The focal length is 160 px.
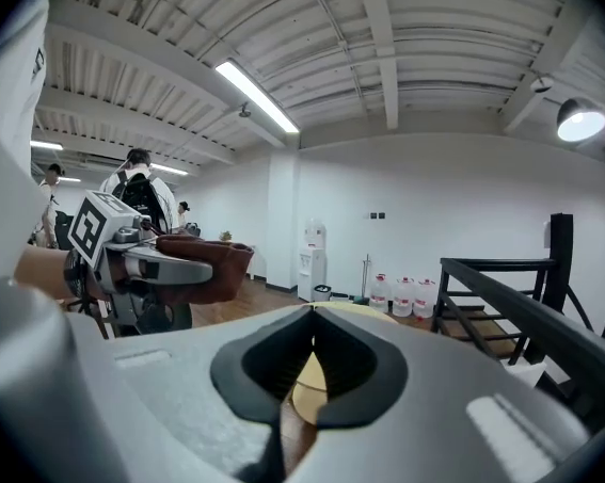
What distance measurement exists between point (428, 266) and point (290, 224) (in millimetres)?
1968

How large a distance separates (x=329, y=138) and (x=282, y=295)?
251.0 cm

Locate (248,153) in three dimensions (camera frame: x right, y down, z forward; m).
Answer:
(-1.132, -1.784, 2.921)

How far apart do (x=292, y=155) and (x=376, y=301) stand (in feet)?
8.095

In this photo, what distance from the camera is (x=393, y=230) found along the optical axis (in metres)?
1.866

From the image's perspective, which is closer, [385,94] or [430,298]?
[385,94]

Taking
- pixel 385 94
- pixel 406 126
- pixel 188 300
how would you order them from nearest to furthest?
1. pixel 188 300
2. pixel 385 94
3. pixel 406 126

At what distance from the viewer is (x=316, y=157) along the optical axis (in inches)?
89.69

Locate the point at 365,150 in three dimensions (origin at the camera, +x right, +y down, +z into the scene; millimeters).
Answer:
(862, -1246, 1914)

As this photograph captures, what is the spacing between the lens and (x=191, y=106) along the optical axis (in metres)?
1.565

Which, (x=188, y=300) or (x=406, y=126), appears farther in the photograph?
(x=406, y=126)

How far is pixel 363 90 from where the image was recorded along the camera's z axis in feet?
4.367

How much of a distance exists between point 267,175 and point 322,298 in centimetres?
221.7

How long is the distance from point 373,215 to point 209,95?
2.372 m

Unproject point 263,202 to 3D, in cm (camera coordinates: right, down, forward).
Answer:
(-70.8, -69.6, 276.9)

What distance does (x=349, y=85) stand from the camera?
4.264 ft

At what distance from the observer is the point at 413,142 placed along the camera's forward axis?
5.187 feet

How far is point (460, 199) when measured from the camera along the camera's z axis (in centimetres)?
137.7

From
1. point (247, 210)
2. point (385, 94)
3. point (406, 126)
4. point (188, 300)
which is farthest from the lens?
point (247, 210)

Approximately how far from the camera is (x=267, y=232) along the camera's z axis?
266.5 centimetres

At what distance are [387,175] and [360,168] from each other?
388mm

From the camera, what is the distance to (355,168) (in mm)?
2017

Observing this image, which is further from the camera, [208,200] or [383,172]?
[208,200]
